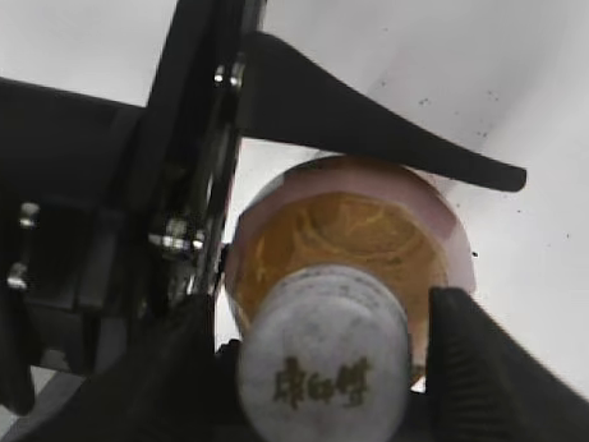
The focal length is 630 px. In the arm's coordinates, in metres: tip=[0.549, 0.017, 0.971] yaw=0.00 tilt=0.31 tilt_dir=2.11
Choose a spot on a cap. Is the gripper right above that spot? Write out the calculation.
Cap: at (323, 380)
Where the gripper would land: (322, 339)
Offset right in the image: about 0.003 m
Offset up in the image: about 0.003 m
Image right, in the arm's axes = (cos(yaw), sin(yaw)) = (cos(0.00), sin(0.00)) = (1.000, 0.000)
Image up, in the arm's axes = (-sin(yaw), cos(yaw)) = (0.000, 1.000)
Move = offset right * image right + offset up * image up = 0.003 * (1.000, 0.000) + 0.003 * (0.000, 1.000) = (0.003, 0.003) m
Goal = tip + move = (0.549, 0.017) + (0.003, 0.003) = (0.552, 0.020) m
Length of the move = sqrt(0.003^2 + 0.003^2) = 0.004 m
Lined up (within 0.02 m)? 0.004 < 0.02, so yes
